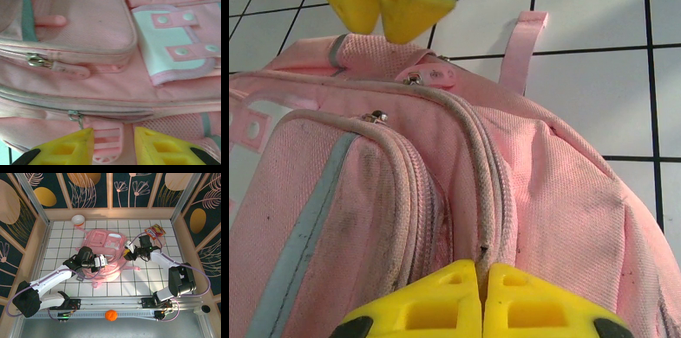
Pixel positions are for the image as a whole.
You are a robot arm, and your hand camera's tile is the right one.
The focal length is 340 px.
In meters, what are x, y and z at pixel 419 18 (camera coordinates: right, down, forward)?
(-0.018, -0.077, 0.172)

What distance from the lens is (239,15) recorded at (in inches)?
18.88

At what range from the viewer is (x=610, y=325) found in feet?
0.202

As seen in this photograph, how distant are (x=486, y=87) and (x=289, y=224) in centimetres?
12.3

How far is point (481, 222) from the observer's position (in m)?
0.107

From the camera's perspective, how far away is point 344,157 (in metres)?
0.150

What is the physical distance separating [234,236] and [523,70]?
240mm

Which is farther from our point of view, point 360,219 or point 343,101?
point 343,101

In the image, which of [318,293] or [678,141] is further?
[678,141]

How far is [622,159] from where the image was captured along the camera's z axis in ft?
0.783

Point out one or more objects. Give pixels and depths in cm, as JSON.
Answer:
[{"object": "bag", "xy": [561, 200], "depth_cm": 11.9}]

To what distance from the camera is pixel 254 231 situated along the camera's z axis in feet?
0.598

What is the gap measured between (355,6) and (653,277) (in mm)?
194

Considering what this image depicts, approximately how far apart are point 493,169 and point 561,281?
0.139ft

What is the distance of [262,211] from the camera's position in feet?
0.599

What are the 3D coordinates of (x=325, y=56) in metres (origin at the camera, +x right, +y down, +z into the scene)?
(-0.107, -0.095, 0.287)

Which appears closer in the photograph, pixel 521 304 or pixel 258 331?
pixel 521 304

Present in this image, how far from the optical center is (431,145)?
0.141m
